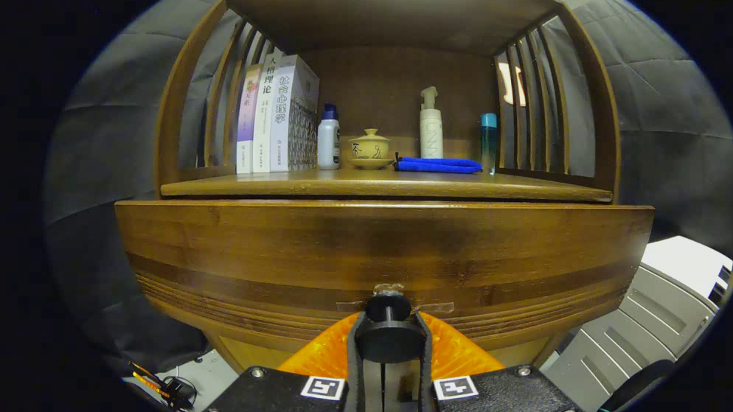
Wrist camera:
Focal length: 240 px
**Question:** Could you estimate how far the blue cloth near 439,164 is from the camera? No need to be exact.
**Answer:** ~36 centimeters

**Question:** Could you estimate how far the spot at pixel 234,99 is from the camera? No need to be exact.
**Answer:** ~33 centimeters

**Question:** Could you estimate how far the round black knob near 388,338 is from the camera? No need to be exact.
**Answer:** ~10 centimeters

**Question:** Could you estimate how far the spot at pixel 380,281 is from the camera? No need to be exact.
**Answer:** ~14 centimeters

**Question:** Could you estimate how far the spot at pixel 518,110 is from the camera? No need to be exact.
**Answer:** ~37 centimeters

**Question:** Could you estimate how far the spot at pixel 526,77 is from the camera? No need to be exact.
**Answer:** ~32 centimeters

